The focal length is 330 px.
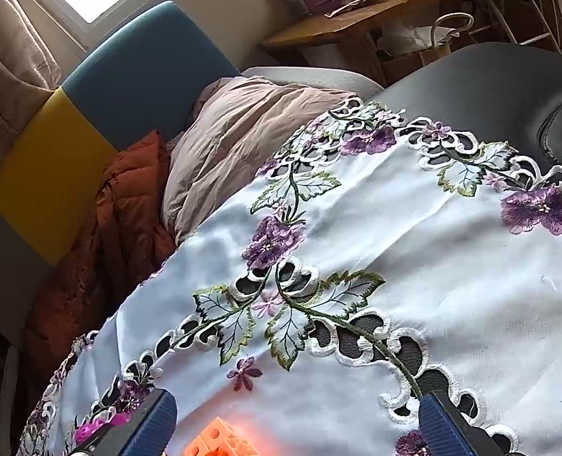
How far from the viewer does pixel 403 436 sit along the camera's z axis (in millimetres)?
140

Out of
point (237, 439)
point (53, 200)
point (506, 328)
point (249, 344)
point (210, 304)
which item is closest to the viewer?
point (506, 328)

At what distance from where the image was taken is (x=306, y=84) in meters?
0.557

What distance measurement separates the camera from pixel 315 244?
10.66 inches

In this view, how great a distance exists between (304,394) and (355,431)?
4.5 cm

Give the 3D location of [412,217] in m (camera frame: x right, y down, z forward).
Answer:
(0.099, -0.011, 0.236)

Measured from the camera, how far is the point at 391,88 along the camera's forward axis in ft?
1.281

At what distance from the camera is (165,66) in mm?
757

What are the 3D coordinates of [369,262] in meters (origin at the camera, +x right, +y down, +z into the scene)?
(0.064, 0.024, 0.231)

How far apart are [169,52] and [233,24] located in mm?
392

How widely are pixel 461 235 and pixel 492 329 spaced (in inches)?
2.91

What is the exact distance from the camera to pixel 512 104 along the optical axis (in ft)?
0.867

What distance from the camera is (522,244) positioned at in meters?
0.174

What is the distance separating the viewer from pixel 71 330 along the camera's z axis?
53.8 cm

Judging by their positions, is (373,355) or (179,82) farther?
(179,82)

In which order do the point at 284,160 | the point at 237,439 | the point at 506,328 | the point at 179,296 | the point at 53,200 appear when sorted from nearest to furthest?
the point at 506,328
the point at 237,439
the point at 179,296
the point at 284,160
the point at 53,200

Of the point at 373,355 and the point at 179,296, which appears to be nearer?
the point at 373,355

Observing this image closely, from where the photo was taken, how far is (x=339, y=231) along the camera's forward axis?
266 millimetres

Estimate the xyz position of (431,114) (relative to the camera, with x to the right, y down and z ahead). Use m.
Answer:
(0.157, -0.131, 0.312)

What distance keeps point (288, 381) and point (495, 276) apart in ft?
0.509

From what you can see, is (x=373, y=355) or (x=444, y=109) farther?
(x=444, y=109)

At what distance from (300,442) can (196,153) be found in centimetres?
48.6

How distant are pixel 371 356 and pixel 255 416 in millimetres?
91
